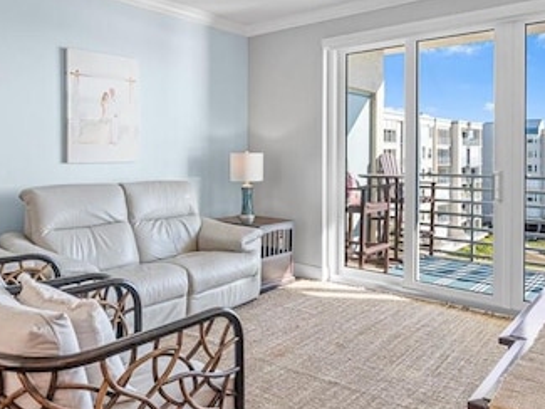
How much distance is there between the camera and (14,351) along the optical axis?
4.39ft

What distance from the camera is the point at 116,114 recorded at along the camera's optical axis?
4.09m

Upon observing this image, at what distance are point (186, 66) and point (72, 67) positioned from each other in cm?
109

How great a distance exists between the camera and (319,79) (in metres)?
4.47

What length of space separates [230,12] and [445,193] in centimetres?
265

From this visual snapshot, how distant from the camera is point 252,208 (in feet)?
16.3

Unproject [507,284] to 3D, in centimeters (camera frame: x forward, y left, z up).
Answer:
(353, -178, -59)

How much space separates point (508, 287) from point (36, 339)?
3253 mm

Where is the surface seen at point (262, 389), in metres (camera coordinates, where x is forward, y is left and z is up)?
(2.63, 0.04, -0.95)

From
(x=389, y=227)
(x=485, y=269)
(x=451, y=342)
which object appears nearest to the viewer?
(x=451, y=342)

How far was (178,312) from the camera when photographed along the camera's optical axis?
3.45 metres

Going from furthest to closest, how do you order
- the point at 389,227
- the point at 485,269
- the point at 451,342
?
the point at 389,227, the point at 485,269, the point at 451,342

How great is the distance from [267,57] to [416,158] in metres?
1.96

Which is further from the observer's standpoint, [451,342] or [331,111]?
[331,111]

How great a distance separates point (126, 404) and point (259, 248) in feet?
8.43

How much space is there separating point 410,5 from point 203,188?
2.60m

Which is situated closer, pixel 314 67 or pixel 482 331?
pixel 482 331

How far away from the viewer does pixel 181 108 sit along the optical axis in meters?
4.59

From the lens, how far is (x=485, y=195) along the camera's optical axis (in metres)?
3.67

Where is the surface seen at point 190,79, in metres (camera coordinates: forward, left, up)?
(4.62, 0.78, 1.22)

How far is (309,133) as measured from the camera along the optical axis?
182 inches

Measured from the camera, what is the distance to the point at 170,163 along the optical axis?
4.57m
